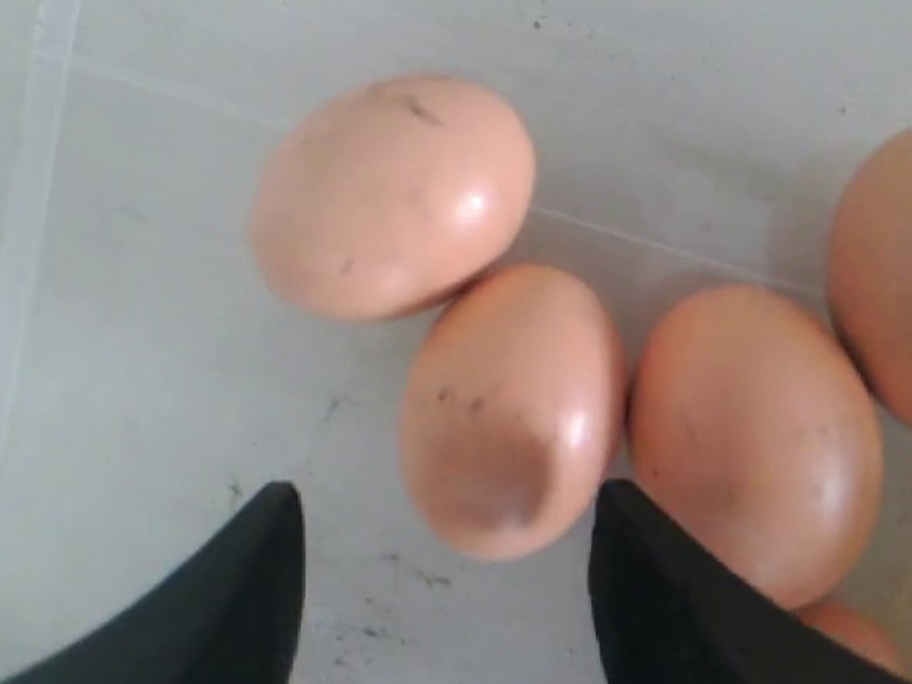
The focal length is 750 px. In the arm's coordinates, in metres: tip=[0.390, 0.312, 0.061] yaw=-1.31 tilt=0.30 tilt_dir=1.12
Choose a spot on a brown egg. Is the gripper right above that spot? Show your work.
Brown egg: at (514, 400)
Spot straight below the gripper: (469, 497)
Gap right in the image: about 0.008 m
Gap up in the image: about 0.018 m
Image right, in the arm's axes = (cos(yaw), sin(yaw)) = (cos(-1.31), sin(-1.31)) = (0.258, -0.966)
Image up, in the arm's axes = (-sin(yaw), cos(yaw)) = (0.966, 0.258)
Move = gap right * image right + gap up * image up = 0.008 * (0.258, -0.966) + 0.018 * (0.966, 0.258) = (0.019, -0.003) m
Goal = tip + move = (0.390, 0.312) + (0.019, -0.003) = (0.409, 0.309) m
Distance to move = sqrt(0.019^2 + (-0.003)^2) = 0.019 m
Lined up (within 0.02 m)? 0.019 < 0.02, so yes
